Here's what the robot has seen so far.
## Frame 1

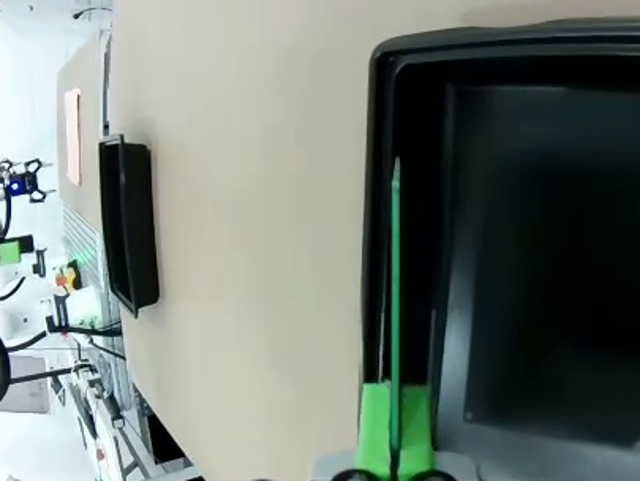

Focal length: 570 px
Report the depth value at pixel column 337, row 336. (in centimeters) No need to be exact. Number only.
30
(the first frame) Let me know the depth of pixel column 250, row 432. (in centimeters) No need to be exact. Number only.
42
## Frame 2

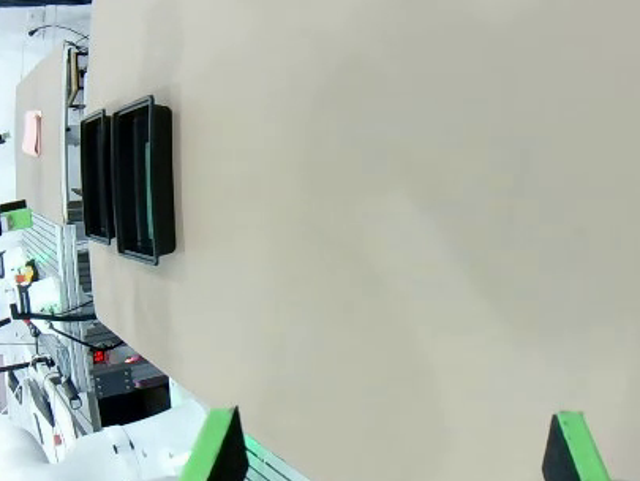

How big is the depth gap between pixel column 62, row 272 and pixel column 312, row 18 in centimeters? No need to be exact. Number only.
139
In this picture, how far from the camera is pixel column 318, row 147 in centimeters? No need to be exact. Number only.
42
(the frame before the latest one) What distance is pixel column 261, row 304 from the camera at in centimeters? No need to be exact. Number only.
37
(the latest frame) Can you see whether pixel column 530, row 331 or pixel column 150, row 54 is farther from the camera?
pixel column 150, row 54
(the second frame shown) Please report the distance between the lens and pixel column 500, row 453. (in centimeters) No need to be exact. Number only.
31
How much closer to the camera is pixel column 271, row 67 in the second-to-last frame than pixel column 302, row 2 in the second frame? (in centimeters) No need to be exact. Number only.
9
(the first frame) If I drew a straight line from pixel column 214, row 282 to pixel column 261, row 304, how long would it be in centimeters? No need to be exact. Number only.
8
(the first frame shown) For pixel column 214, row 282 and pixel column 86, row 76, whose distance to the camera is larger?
pixel column 86, row 76
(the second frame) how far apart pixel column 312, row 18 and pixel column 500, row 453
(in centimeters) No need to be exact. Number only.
34
